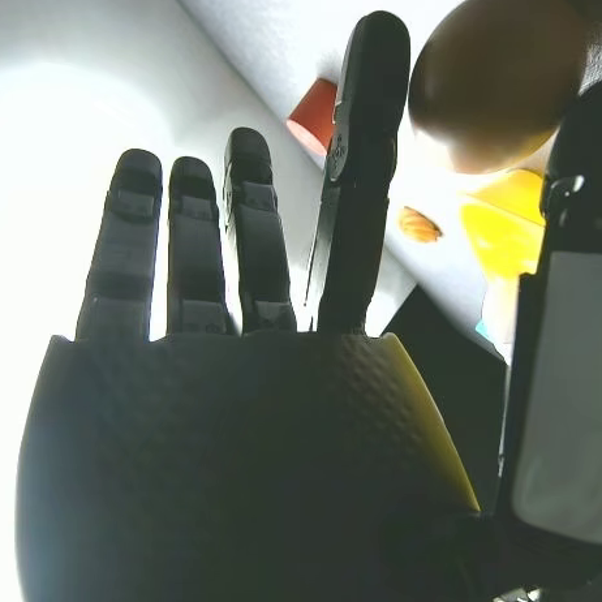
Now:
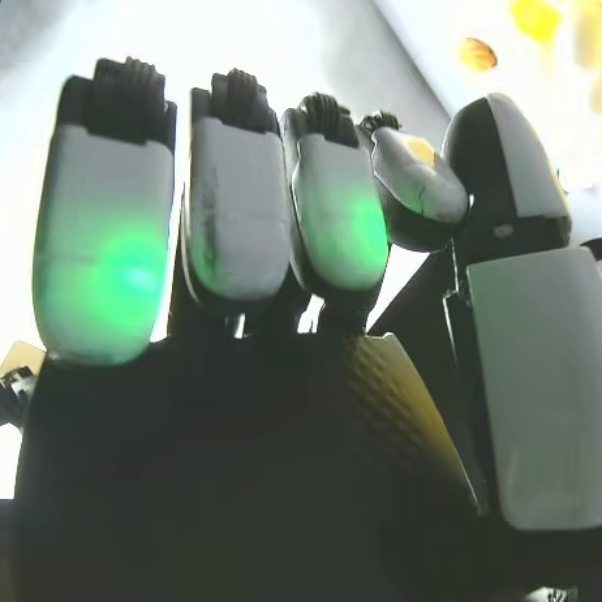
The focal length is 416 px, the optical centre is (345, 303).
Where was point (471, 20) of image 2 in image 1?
[412, 194]
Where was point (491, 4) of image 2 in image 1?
[441, 197]
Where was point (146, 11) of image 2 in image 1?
out of view
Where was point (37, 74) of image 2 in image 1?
out of view
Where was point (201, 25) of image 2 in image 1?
[42, 189]
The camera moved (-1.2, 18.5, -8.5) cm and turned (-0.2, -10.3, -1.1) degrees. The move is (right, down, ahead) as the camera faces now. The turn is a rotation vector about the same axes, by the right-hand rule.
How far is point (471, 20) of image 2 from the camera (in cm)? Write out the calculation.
Match in image 1: (412, 194)
Lens distortion: too large to triangulate
Estimated depth ≈ 37.6 cm
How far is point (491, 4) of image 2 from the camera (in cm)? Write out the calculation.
Match in image 1: (441, 197)
Lens distortion: too large to triangulate
Estimated depth ≈ 34.0 cm
